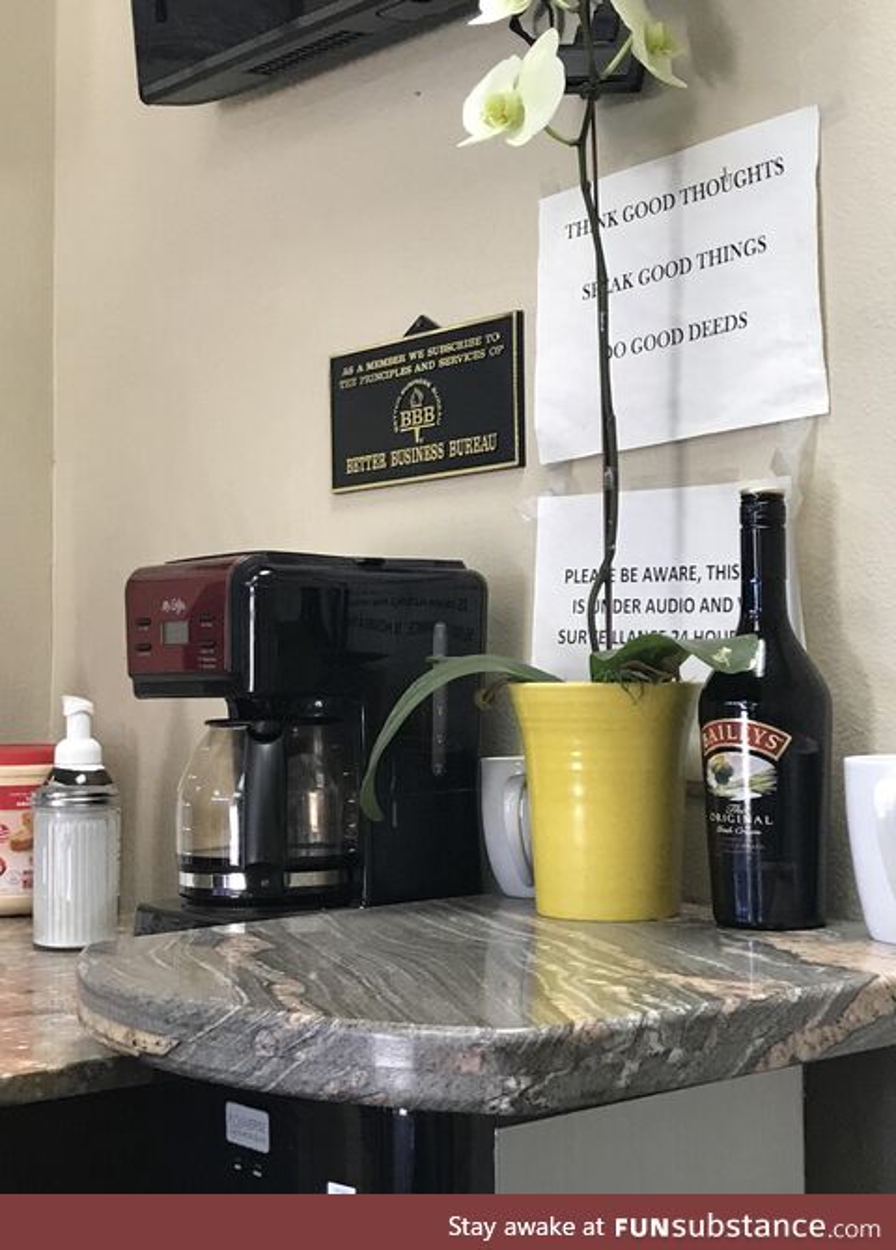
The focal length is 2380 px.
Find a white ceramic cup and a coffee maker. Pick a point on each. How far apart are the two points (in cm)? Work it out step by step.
White ceramic cup: at (506, 823), depth ≈ 181.4 cm
Coffee maker: at (312, 730), depth ≈ 178.7 cm
Offset in the image plane ≈ 16.4 cm
Depth offset = 181.4 - 178.7 = 2.7 cm
Distance = sqrt(offset in the image plane^2 + depth offset^2) = sqrt(16.4^2 + 2.7^2) = 16.6 cm
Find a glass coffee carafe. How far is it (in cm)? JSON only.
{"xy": [273, 808], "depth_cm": 175.7}
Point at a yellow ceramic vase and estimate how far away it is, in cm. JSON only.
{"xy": [605, 795], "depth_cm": 165.8}
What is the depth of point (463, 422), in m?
1.984
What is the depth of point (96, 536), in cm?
248.5
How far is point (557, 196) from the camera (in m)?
1.909
